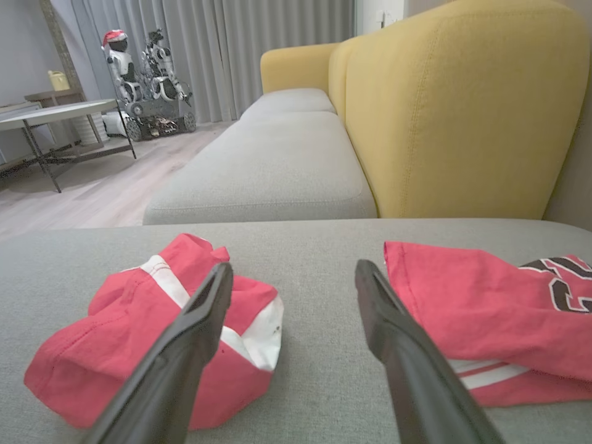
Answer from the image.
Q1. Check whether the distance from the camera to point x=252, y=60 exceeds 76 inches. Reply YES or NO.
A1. YES.

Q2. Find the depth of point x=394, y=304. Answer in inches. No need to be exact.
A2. About 3 inches.

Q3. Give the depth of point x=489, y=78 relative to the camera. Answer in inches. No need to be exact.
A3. About 19 inches.

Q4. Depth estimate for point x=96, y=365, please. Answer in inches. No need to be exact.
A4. About 8 inches.

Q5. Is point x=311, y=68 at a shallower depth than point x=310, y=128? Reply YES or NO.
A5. NO.

